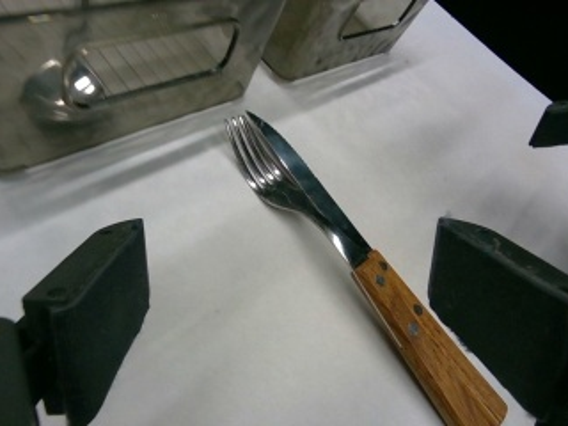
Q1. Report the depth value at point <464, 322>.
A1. approximately 8.7 cm

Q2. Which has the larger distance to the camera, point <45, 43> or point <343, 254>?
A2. point <343, 254>

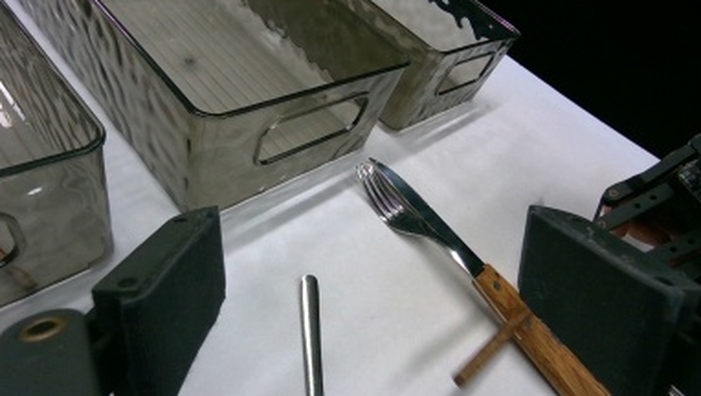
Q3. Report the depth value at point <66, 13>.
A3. approximately 21.9 cm

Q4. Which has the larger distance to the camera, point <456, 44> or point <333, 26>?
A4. point <456, 44>

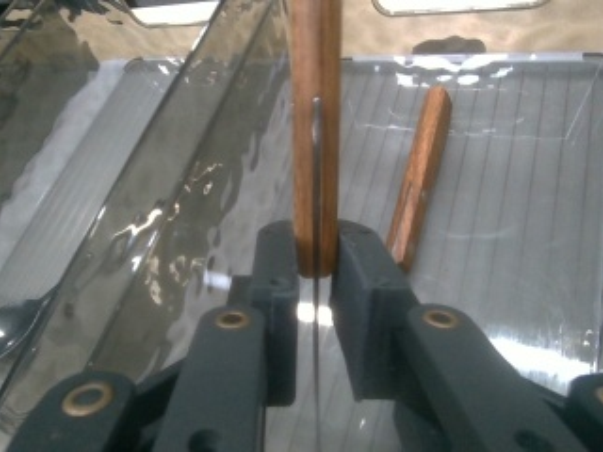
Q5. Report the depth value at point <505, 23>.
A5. approximately 21.5 cm

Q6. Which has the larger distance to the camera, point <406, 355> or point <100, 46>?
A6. point <100, 46>

